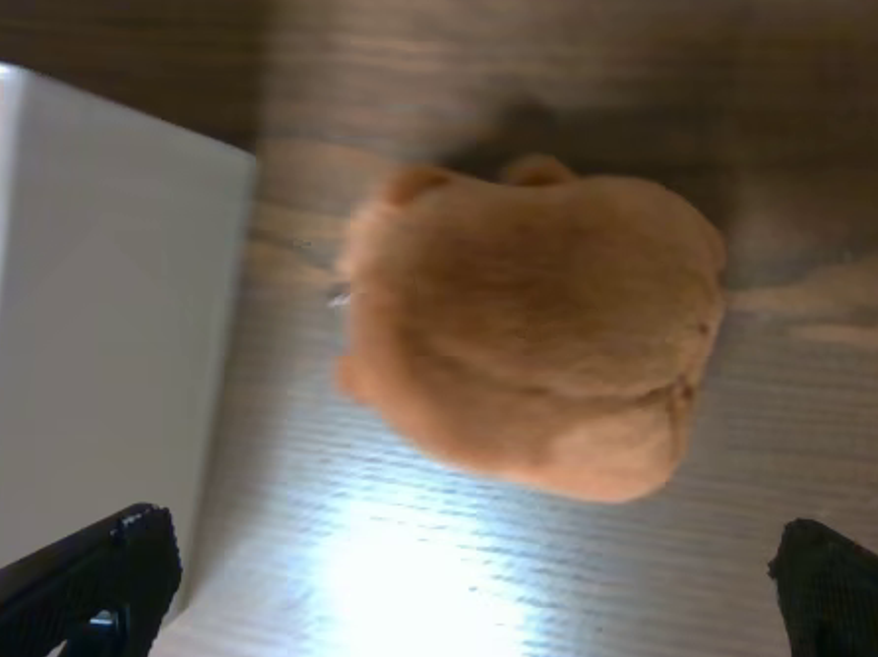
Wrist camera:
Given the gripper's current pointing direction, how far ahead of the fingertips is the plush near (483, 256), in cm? 8.2 centimetres.
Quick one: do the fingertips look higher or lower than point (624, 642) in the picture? Higher.
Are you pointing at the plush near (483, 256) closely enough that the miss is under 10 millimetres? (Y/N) N.
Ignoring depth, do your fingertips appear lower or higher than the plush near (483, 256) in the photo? Lower.
